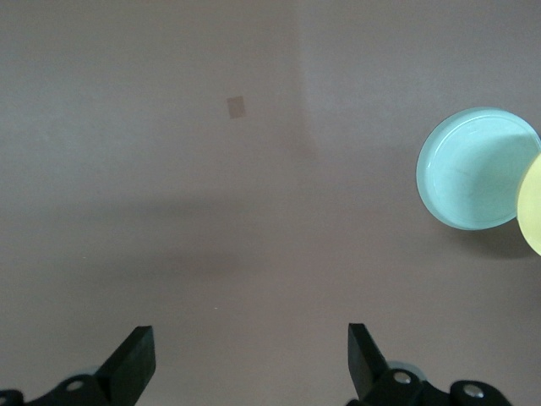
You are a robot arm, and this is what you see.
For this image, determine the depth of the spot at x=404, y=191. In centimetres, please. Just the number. 48.9
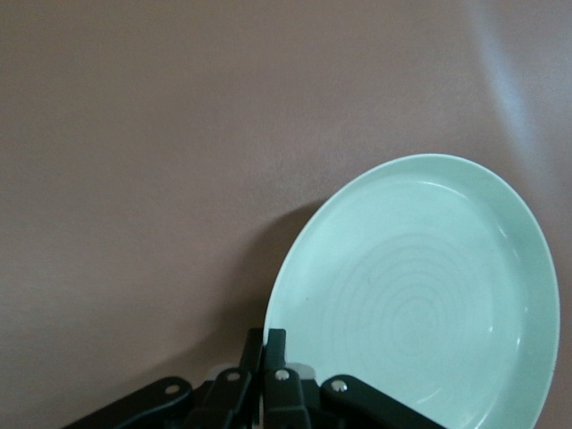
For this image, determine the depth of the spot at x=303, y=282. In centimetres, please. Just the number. 15.8
